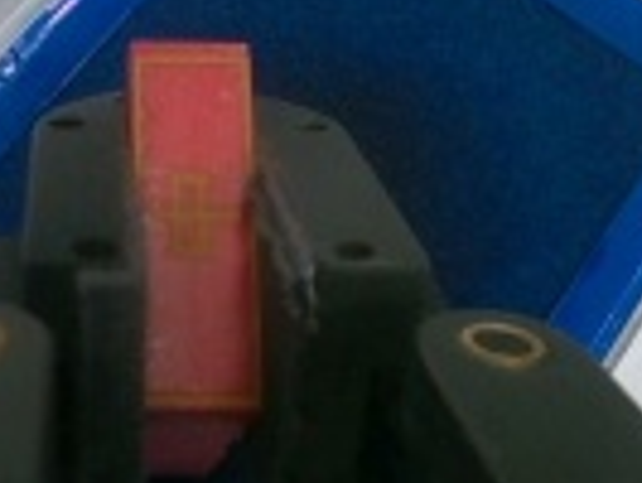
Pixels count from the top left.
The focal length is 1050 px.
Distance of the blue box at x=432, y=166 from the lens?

Looks like 14.2 cm.

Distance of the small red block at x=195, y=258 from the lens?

Looks like 10.1 cm.

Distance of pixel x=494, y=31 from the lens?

Looks like 15.2 cm.

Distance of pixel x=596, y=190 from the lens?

Looks like 14.7 cm.

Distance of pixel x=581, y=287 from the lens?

Looks like 14.1 cm.

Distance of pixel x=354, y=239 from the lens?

Looks like 9.1 cm.

